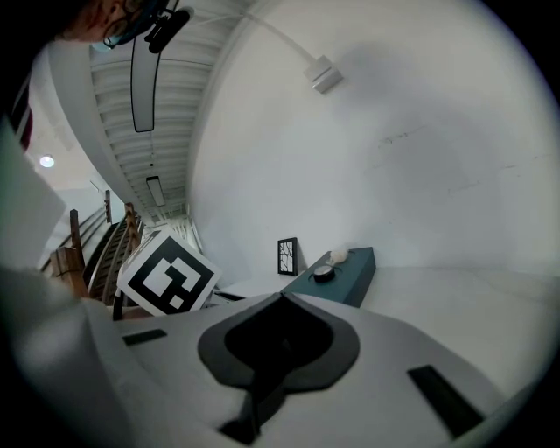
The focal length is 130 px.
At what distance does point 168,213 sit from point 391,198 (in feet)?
15.772

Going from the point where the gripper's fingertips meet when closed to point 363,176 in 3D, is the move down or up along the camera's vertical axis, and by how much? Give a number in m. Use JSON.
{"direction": "up", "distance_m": 0.186}

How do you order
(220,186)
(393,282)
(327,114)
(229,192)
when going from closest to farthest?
(393,282) < (327,114) < (229,192) < (220,186)

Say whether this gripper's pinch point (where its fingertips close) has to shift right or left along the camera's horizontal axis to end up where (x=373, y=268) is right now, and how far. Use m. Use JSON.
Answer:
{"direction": "right", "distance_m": 0.249}

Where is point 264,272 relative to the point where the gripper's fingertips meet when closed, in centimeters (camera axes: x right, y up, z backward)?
(-9.7, -22.5, -70.6)

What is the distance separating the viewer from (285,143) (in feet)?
1.414

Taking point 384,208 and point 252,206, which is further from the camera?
point 252,206

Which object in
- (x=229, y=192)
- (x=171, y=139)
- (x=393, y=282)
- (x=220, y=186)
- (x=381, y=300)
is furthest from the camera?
(x=171, y=139)

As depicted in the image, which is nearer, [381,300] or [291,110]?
[381,300]

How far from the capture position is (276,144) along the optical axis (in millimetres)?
461

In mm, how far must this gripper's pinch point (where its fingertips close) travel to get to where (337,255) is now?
257

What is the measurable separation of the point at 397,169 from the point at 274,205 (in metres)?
0.453

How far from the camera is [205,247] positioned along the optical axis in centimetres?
229.0

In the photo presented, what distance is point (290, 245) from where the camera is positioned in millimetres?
537

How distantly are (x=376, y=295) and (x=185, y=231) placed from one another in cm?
500.6

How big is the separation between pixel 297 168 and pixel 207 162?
1072 mm

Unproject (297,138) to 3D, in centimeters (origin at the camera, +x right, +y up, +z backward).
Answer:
(5.6, 30.1, -39.1)

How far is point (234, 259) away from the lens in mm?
1169

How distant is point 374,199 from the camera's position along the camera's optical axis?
0.939ft

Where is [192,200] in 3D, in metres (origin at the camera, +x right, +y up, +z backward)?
(-1.661, 0.523, -2.174)

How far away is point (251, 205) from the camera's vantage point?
70.5 centimetres

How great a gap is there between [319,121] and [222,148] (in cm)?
74.6

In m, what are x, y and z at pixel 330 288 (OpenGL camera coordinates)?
(0.093, -0.113, -0.231)

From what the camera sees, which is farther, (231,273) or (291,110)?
(231,273)

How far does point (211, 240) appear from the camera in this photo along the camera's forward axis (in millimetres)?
1695

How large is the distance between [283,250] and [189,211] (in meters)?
3.145

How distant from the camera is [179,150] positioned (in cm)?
160.2
